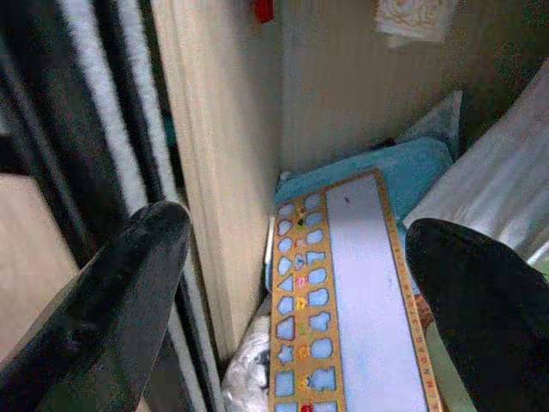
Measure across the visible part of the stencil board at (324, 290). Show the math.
Real size ≈ 19.5 cm
Edge pixels: (273, 290), (411, 290)
Apparent size = 411 - 273 = 138 px
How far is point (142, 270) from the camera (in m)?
0.068
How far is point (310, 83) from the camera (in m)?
0.581
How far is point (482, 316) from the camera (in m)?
0.069
